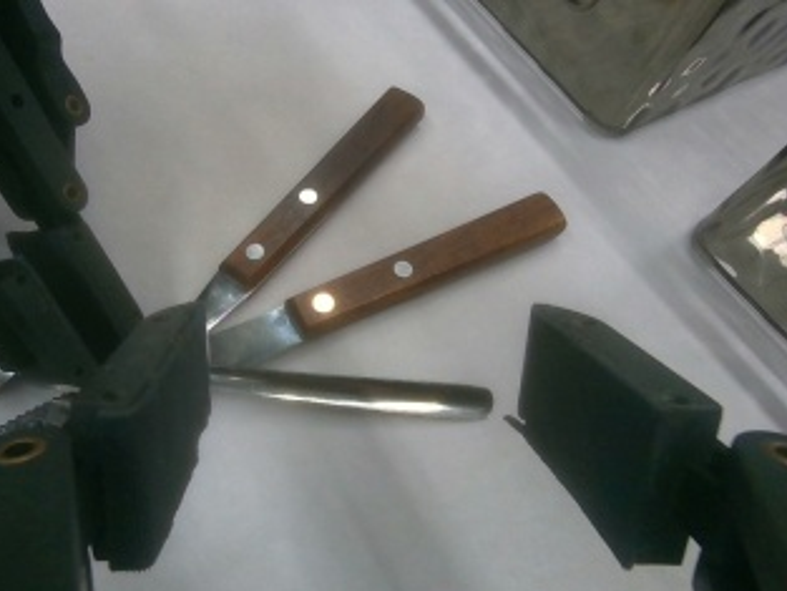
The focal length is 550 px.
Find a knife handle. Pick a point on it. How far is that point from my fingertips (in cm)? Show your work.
Where the fingertips would meet: at (359, 334), depth ~ 11.2 cm
Knife handle: at (315, 197), depth ~ 17.9 cm
Ahead = object depth - fingertip depth = 17.9 - 11.2 = 6.7 cm
Right of the fingertips ~ -0.9 cm
Down from the fingertips ~ -4.1 cm
Total distance = sqrt(ahead**2 + right**2 + down**2) = sqrt(6.7**2 + (-0.9)**2 + (-4.1)**2) = 7.9 cm
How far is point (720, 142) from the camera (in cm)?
21.1
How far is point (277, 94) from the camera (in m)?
0.212
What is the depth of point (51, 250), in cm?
13.7
